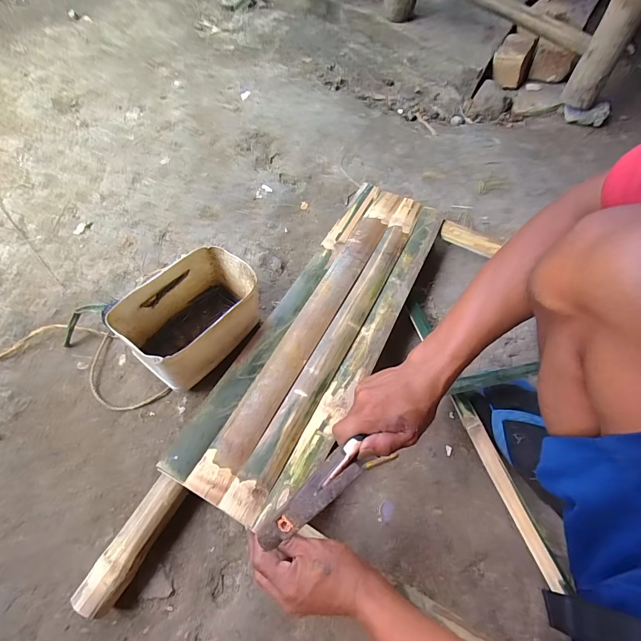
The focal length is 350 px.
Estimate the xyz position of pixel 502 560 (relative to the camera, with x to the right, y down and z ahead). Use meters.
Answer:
(0.252, 0.333, 0.490)

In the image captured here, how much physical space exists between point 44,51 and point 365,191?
38.08 inches

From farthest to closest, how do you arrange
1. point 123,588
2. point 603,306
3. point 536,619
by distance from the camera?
point 536,619 → point 123,588 → point 603,306

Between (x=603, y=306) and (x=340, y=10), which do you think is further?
(x=340, y=10)

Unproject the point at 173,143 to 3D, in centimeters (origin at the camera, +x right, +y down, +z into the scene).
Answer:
(-33.6, -40.2, 80.5)

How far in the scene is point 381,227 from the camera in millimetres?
656

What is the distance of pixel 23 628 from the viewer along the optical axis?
1.334ft

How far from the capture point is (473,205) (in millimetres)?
783

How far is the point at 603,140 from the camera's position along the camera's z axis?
99.0 centimetres

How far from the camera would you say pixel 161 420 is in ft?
1.726

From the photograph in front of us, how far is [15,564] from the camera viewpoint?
0.433 meters

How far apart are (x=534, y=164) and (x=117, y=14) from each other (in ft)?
4.120

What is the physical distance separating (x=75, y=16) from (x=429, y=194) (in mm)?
1155

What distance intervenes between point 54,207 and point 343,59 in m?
0.901

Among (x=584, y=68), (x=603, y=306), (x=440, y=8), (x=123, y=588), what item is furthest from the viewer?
(x=440, y=8)

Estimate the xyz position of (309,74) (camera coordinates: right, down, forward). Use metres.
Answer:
(-0.030, -0.696, 1.000)

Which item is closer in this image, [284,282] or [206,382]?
[206,382]

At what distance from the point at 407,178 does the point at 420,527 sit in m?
0.702

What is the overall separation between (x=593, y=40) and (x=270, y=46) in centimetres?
86.0

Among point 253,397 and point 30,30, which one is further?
point 30,30

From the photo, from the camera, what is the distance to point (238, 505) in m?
0.417

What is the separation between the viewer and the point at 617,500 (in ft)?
0.932

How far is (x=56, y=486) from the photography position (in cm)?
47.5
